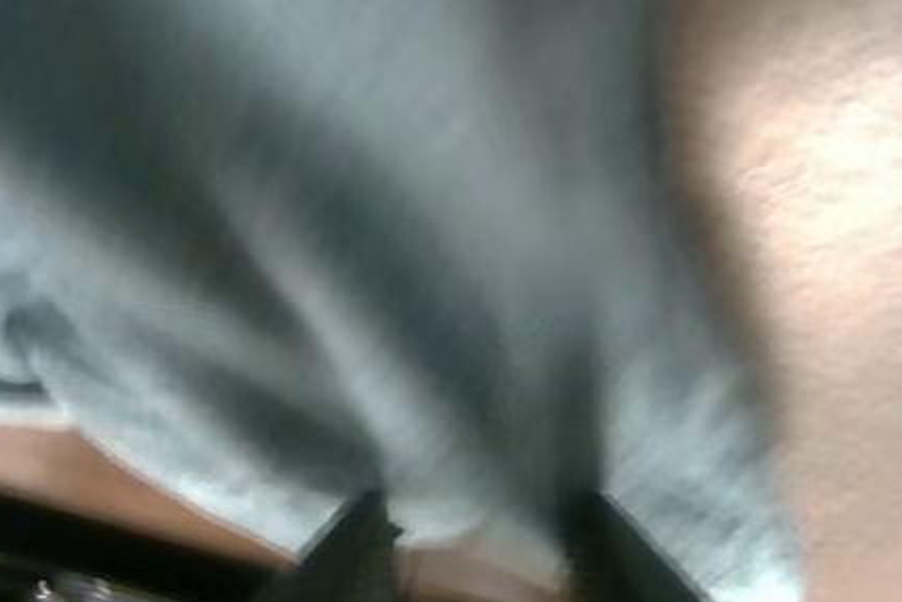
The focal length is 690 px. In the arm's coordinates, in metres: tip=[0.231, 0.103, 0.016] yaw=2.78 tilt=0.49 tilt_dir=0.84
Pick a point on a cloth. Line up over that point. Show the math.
Cloth: pixel (243, 216)
Where the gripper would land: (504, 398)
Error right in the picture ≈ -0.037 m
Error up in the picture ≈ 0.031 m
Picture right, in the arm's axes = (cos(yaw), sin(yaw)) = (cos(2.78), sin(2.78)) = (-0.935, 0.354)
Picture up, in the arm's axes = (-sin(yaw), cos(yaw)) = (-0.354, -0.935)
Move = error right * picture right + error up * picture up = -0.037 * (-0.935, 0.354) + 0.031 * (-0.354, -0.935) = (0.024, -0.042) m
New position = tip + move = (0.231, 0.103) + (0.024, -0.042) = (0.255, 0.061) m
Distance to move = sqrt(0.024^2 + (-0.042)^2) = 0.048 m
Already lined up (within 0.02 m)? 0.048 >= 0.02, so no
